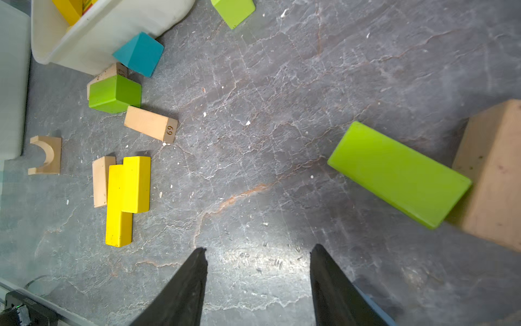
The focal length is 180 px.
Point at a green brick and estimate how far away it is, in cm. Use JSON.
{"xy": [397, 174], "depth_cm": 9.7}
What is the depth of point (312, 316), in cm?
13.6
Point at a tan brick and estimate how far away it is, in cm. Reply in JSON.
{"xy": [100, 182], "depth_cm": 24.0}
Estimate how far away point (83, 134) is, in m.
0.295
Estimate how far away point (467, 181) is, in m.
0.085
